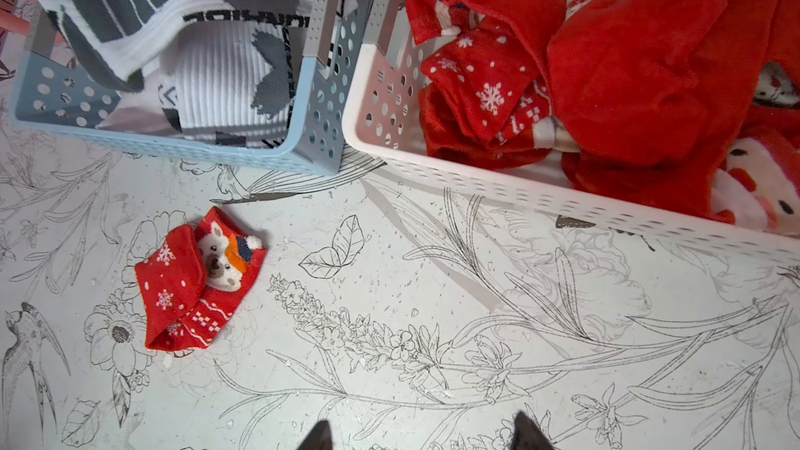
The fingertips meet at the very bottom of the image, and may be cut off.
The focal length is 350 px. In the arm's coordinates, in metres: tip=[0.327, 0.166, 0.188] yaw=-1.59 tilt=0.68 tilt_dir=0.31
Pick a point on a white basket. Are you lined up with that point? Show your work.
White basket: at (384, 133)
Spot straight below the gripper: (483, 356)
Error right in the image ≈ -0.063 m
Error up in the image ≈ 0.150 m
Image right, in the arm's axes = (cos(yaw), sin(yaw)) = (cos(-1.59), sin(-1.59)) = (-0.019, -1.000)
Image up, in the arm's axes = (-sin(yaw), cos(yaw)) = (1.000, -0.019)
Move = error right × image right + error up × image up = -0.063 × (-0.019, -1.000) + 0.150 × (1.000, -0.019) = (0.151, 0.060) m
Target = tip + move = (0.327, 0.166) + (0.151, 0.060) = (0.478, 0.226) m
Length of the move = √(0.151² + 0.060²) = 0.162 m
Lined up (within 0.02 m)? 0.162 ≥ 0.02, so no
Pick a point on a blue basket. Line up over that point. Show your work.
Blue basket: at (61, 102)
Spot straight below the gripper: (483, 356)
Error right in the image ≈ -0.381 m
Error up in the image ≈ 0.208 m
Image right, in the arm's axes = (cos(yaw), sin(yaw)) = (cos(-1.59), sin(-1.59)) = (-0.019, -1.000)
Image up, in the arm's axes = (-sin(yaw), cos(yaw)) = (1.000, -0.019)
Move = error right × image right + error up × image up = -0.381 × (-0.019, -1.000) + 0.208 × (1.000, -0.019) = (0.215, 0.377) m
Target = tip + move = (0.327, 0.166) + (0.215, 0.377) = (0.542, 0.543) m
Length of the move = √(0.215² + 0.377²) = 0.434 m
Lined up to begin with (within 0.02 m)? 0.434 ≥ 0.02, so no
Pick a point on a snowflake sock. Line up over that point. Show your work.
Snowflake sock: at (197, 278)
Spot straight below the gripper: (483, 356)
Error right in the image ≈ -0.241 m
Error up in the image ≈ 0.055 m
Image right, in the arm's axes = (cos(yaw), sin(yaw)) = (cos(-1.59), sin(-1.59)) = (-0.019, -1.000)
Image up, in the arm's axes = (-sin(yaw), cos(yaw)) = (1.000, -0.019)
Move = error right × image right + error up × image up = -0.241 × (-0.019, -1.000) + 0.055 × (1.000, -0.019) = (0.060, 0.240) m
Target = tip + move = (0.327, 0.166) + (0.060, 0.240) = (0.387, 0.406) m
Length of the move = √(0.060² + 0.240²) = 0.247 m
Lined up to begin with (within 0.02 m)? 0.247 ≥ 0.02, so no
